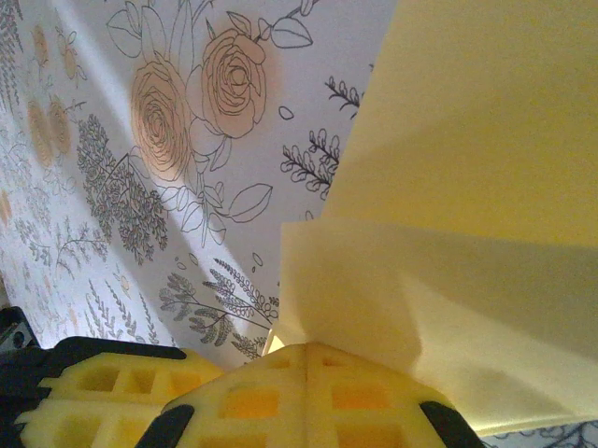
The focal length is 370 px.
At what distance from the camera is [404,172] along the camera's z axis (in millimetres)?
67

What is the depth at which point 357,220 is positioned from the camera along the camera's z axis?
0.08m

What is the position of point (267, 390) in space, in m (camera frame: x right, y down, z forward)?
(-0.007, 0.032, 0.070)

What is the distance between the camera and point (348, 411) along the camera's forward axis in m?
0.06

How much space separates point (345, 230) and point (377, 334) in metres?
0.02

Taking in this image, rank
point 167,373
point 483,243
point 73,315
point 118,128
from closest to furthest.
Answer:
1. point 483,243
2. point 167,373
3. point 118,128
4. point 73,315

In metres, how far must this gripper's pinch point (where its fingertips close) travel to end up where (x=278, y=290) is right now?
0.02

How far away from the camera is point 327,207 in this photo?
80 millimetres

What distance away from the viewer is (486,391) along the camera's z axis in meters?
0.07

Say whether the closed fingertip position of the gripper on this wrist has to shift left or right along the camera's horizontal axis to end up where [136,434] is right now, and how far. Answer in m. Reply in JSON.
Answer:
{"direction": "left", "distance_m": 0.045}

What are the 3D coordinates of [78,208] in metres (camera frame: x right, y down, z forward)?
(-0.124, -0.008, 0.200)

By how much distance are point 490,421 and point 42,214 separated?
294 mm

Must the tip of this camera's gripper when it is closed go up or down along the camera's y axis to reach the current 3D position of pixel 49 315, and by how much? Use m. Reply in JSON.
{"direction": "down", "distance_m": 0.048}

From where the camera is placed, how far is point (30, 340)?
5.42 inches

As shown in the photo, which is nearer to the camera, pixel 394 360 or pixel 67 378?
pixel 394 360

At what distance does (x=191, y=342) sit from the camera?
14.1 cm

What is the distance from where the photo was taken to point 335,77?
2.81 inches

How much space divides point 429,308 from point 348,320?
20 millimetres

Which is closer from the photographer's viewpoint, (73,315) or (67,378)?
(67,378)

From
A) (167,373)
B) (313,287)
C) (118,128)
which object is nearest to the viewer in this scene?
(313,287)

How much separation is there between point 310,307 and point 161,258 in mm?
78

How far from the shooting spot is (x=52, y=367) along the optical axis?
106 mm

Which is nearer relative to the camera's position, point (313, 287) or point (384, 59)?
point (384, 59)

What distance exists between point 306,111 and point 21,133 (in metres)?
0.26

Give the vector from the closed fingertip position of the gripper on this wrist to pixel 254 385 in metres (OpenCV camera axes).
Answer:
(-0.010, -0.004, -0.023)

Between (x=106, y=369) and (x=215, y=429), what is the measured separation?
2.82 inches

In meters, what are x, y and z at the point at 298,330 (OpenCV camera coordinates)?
(-0.001, 0.028, 0.095)
